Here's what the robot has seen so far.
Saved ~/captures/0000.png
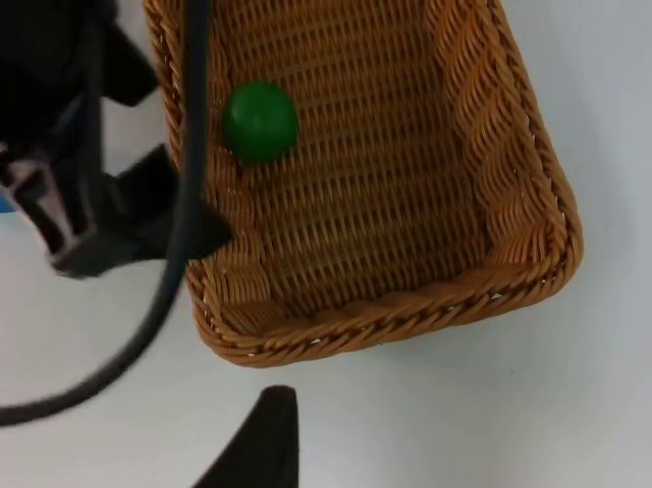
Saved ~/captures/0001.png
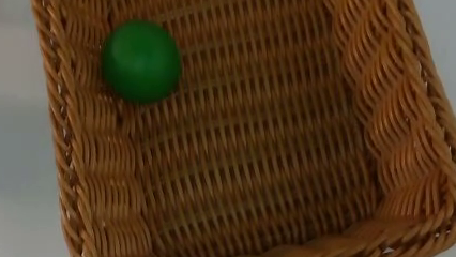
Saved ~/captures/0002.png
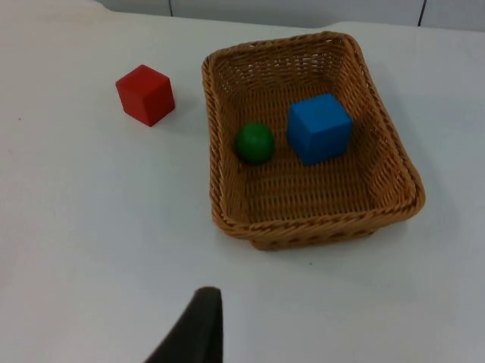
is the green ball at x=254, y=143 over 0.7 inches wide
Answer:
Yes.
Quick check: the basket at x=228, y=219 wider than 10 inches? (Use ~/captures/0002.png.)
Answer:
No.
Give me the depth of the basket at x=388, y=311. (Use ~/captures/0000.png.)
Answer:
11 inches.
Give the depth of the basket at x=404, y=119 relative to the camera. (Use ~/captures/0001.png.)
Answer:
13 inches.
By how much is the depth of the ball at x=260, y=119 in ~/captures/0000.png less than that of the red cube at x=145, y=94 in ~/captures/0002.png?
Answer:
8 inches.
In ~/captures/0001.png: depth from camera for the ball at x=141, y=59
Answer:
14 inches.
